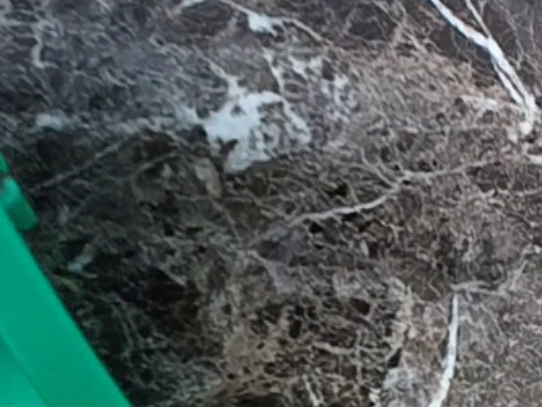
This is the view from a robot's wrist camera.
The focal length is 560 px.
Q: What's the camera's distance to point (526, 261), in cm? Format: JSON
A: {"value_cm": 20}
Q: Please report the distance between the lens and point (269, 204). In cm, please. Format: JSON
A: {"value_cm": 17}
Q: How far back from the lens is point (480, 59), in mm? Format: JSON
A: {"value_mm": 204}
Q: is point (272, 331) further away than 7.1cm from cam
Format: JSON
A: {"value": true}
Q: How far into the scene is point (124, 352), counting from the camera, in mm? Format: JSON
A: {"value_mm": 149}
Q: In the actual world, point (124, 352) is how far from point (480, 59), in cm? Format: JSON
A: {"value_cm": 17}
